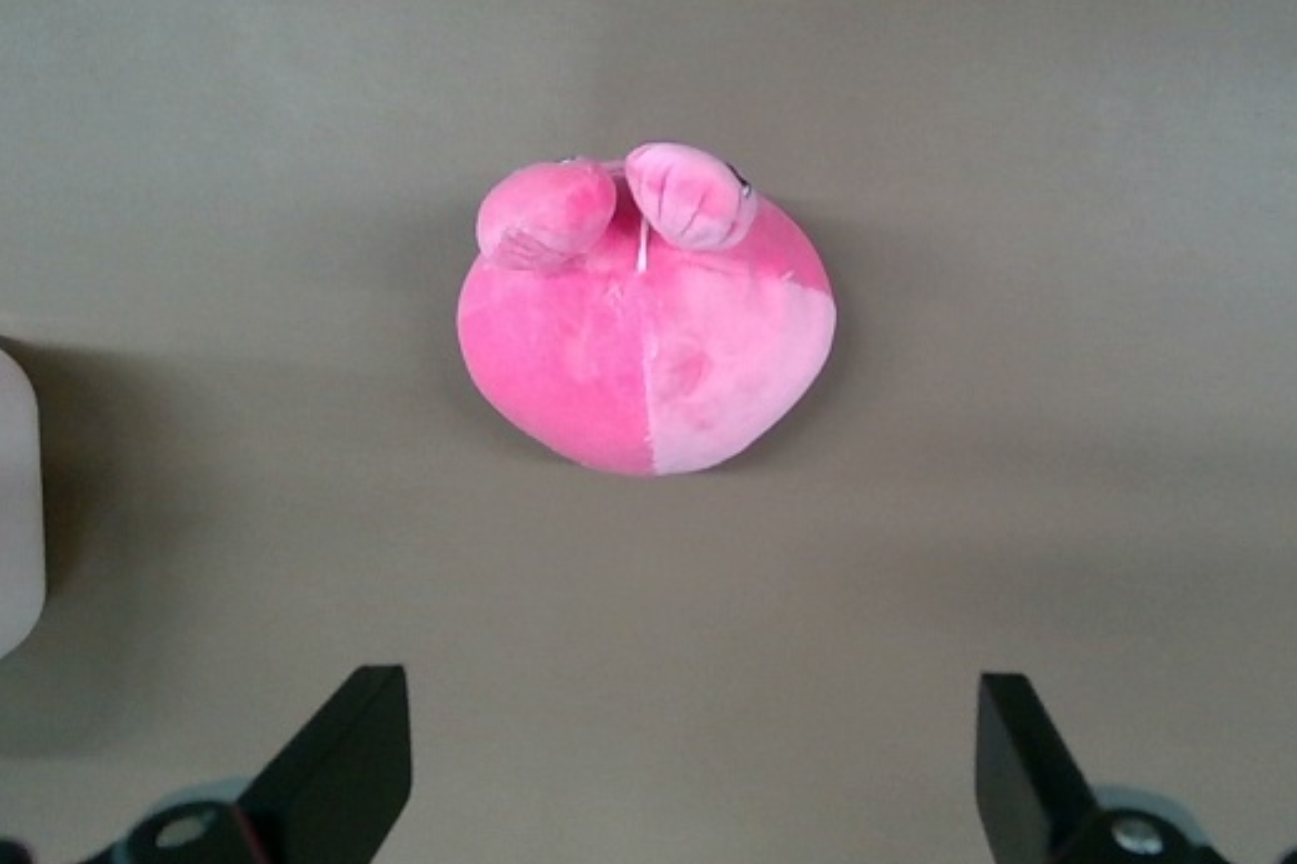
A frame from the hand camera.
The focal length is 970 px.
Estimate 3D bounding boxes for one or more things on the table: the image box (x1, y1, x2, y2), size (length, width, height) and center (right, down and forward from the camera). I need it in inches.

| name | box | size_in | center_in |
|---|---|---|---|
| pink plush toy | [458, 143, 836, 476] | [6.3, 6.1, 6.9] | [0.1, -2.2, 18.7] |

